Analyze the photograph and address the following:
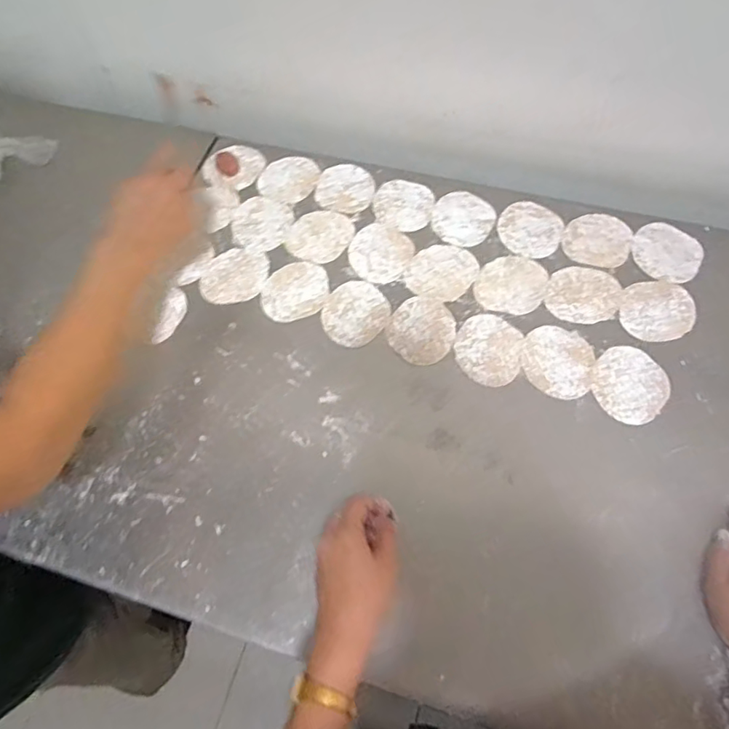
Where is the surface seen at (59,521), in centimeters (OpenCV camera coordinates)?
(-31.3, 16.1, 56.3)

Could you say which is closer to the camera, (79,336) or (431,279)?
(79,336)

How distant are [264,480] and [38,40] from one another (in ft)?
2.36

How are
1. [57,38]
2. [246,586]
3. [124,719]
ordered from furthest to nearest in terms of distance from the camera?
[124,719] → [57,38] → [246,586]

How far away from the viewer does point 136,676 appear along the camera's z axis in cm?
115.8

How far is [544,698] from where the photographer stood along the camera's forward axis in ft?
1.61

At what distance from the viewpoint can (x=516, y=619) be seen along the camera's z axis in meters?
0.52

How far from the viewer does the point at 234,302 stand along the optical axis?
678mm

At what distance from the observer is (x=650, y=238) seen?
2.251 ft

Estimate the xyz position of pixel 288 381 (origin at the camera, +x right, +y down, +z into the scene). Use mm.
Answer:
(-87, 19, 632)

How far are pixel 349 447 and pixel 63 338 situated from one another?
29.1cm

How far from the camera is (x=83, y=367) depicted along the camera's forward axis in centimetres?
47.6

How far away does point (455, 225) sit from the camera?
2.357 feet

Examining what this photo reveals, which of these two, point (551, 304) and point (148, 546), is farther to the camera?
point (551, 304)

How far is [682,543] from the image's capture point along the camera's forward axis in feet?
1.74

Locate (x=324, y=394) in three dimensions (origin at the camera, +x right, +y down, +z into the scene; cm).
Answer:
(-4.6, 3.4, 62.1)

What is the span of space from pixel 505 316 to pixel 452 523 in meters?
0.25

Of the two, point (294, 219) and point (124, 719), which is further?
point (124, 719)

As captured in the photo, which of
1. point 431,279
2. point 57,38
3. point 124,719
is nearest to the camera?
point 431,279

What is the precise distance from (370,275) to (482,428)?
0.780 ft

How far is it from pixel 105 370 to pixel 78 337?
0.126ft

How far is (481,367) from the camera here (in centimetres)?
62.4

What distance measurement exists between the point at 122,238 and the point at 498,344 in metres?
0.41
